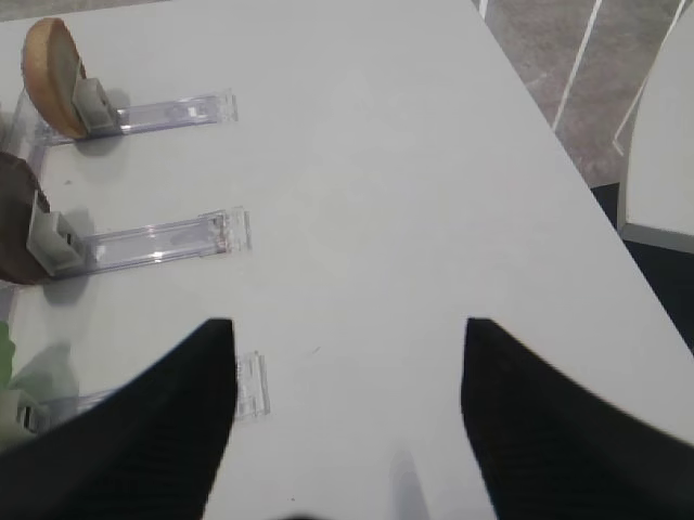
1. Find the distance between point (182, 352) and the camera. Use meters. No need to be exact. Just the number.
0.10
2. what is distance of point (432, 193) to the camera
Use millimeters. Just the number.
428
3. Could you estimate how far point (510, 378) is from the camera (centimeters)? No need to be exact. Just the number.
9
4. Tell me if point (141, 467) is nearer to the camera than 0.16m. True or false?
true
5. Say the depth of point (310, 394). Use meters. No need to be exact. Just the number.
0.33
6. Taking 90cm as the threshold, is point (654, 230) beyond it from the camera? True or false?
false
